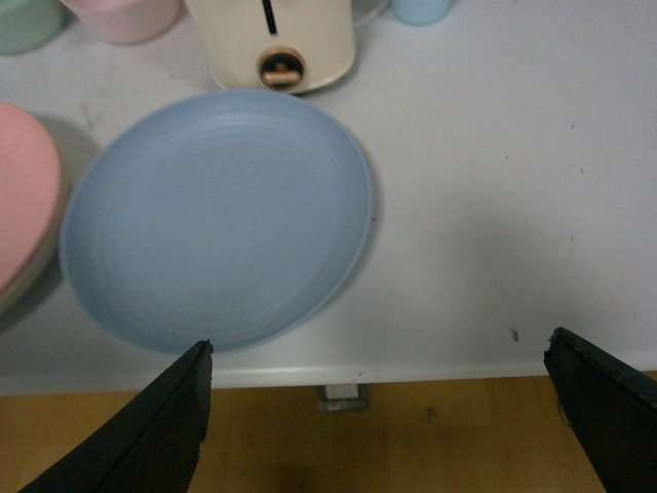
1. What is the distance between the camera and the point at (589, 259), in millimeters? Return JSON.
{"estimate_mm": 290}
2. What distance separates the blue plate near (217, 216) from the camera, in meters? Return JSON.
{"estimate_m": 0.325}
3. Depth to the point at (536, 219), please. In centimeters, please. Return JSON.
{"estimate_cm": 31.0}
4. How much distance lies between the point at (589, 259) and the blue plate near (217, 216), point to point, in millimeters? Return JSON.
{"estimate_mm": 280}
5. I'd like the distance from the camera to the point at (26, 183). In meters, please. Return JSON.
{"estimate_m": 0.350}
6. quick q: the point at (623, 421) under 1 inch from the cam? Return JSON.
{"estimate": false}
